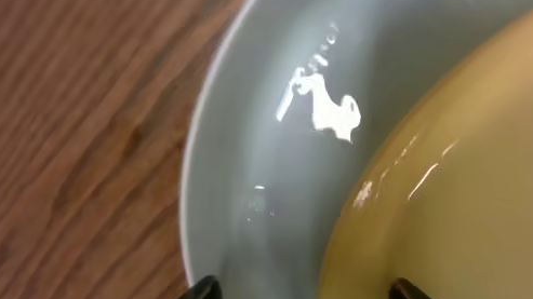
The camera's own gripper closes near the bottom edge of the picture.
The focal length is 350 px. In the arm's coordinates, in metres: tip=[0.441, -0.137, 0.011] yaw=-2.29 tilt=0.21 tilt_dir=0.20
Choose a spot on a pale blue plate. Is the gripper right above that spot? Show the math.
Pale blue plate: pixel (274, 191)
Going straight down, the gripper lands at: (312, 261)
Error right in the picture: about -0.012 m
Error up in the picture: about 0.023 m
Picture right, in the arm's axes = (cos(yaw), sin(yaw)) = (cos(-2.29), sin(-2.29)) = (-0.659, -0.752)
Picture up, in the arm's axes = (-sin(yaw), cos(yaw)) = (0.752, -0.659)
Move = error right * picture right + error up * picture up = -0.012 * (-0.659, -0.752) + 0.023 * (0.752, -0.659) = (0.025, -0.006) m
New position = tip + move = (0.441, -0.137) + (0.025, -0.006) = (0.466, -0.143) m
Length of the move = sqrt(0.025^2 + (-0.006)^2) = 0.026 m
Lined up (within 0.02 m)? 0.026 >= 0.02, so no
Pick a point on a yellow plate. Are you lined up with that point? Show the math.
Yellow plate: pixel (522, 213)
Going straight down, the gripper lands at: (312, 261)
Error right in the picture: about 0.057 m
Error up in the picture: about 0.023 m
Picture right, in the arm's axes = (cos(yaw), sin(yaw)) = (cos(-2.29), sin(-2.29)) = (-0.659, -0.752)
Picture up, in the arm's axes = (-sin(yaw), cos(yaw)) = (0.752, -0.659)
Move = error right * picture right + error up * picture up = 0.057 * (-0.659, -0.752) + 0.023 * (0.752, -0.659) = (-0.020, -0.058) m
New position = tip + move = (0.441, -0.137) + (-0.020, -0.058) = (0.421, -0.195) m
Length of the move = sqrt((-0.020)^2 + (-0.058)^2) = 0.061 m
Lined up (within 0.02 m)? 0.061 >= 0.02, so no
